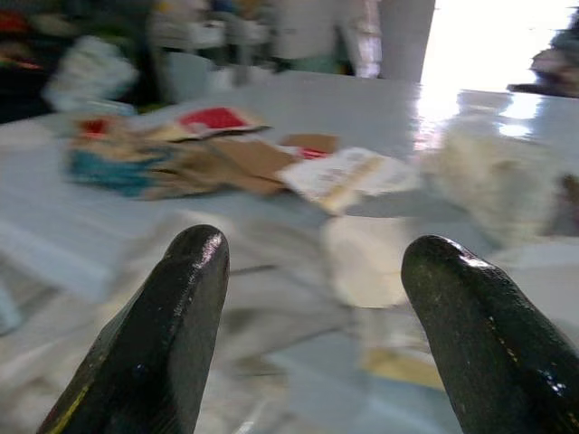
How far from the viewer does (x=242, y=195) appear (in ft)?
1.033

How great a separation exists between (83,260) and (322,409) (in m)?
0.181

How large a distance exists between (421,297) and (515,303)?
2.9 centimetres

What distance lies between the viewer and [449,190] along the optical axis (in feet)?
1.068

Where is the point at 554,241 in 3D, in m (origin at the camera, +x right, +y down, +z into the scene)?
(0.174, 0.019, 0.243)

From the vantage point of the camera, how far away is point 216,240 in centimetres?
9.4

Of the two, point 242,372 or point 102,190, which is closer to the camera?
point 242,372

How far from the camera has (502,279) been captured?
0.242 ft

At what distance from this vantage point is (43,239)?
0.270m

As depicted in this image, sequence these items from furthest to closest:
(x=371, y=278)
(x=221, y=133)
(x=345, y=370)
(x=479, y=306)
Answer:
1. (x=221, y=133)
2. (x=371, y=278)
3. (x=345, y=370)
4. (x=479, y=306)

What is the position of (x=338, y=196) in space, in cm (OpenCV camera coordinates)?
(3.5, -1.3, 27.5)

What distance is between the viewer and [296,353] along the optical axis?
18.3 cm

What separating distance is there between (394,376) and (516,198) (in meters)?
0.184

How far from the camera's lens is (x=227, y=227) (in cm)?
25.1

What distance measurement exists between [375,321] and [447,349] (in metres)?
0.117

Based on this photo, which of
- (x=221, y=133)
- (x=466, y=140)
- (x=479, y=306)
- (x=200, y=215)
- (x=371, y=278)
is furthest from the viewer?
(x=221, y=133)

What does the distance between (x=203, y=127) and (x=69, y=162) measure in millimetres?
167

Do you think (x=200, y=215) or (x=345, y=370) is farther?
(x=200, y=215)

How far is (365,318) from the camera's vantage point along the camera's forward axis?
19.5 cm

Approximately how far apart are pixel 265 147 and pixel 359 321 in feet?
0.770

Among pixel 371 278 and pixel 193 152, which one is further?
pixel 193 152

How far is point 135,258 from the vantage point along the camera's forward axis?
0.236 metres

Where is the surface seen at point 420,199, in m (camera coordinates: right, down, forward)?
(0.115, -0.013, 0.328)
